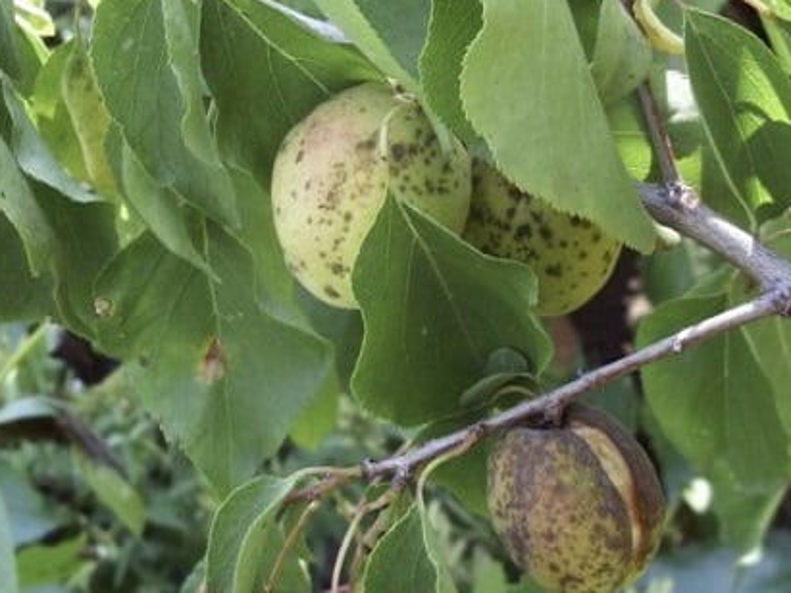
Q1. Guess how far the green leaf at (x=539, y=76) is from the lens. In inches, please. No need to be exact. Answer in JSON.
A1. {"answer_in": 18}

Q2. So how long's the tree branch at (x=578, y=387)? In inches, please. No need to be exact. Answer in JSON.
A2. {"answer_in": 4}

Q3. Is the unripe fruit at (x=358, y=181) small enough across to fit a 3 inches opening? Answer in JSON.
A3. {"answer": true}

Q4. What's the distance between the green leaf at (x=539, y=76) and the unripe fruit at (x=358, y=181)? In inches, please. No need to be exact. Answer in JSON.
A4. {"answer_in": 3}

